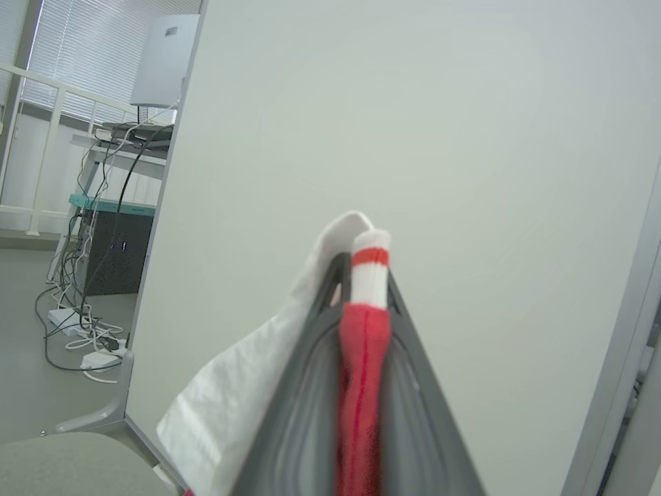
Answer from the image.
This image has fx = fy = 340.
In terms of distance from the camera, does the spot at 271,58 exceed the spot at 102,197?
=> No
Tell me the distance between the light partition wall at 420,138 and the spot at 490,23. [inches] Number only.
=> 7.2
Camera distance of the light partition wall at 420,138? [inches] Number only.
=> 19.9
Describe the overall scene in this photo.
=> A dark gray gripper holds a piece of red and white fabric in front of a large, plain pale panel. To the left, a desk with electronic equipment stands near a window with blinds, and tangled cables lie on the gray floor.
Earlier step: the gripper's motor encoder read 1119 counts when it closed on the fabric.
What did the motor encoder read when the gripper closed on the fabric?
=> The motor encoder read 1119 counts.
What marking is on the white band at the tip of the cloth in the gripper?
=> A red stripe
Which object lies further away from the lens, the spot at 233,91 or the spot at 490,23?
=> spot at 233,91
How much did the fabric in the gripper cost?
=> Can't tell from the photo
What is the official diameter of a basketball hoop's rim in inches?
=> 18 inches
